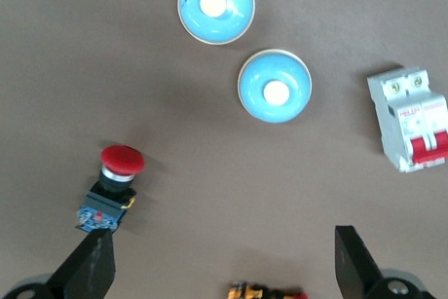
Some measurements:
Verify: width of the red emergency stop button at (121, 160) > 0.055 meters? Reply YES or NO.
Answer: NO.
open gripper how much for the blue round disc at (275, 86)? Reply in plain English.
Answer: The blue round disc at (275, 86) is approximately 0.059 meters in width.
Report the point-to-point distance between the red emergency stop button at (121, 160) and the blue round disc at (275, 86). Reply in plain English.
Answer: The actual distance between the red emergency stop button at (121, 160) and the blue round disc at (275, 86) is close to 0.148 meters.
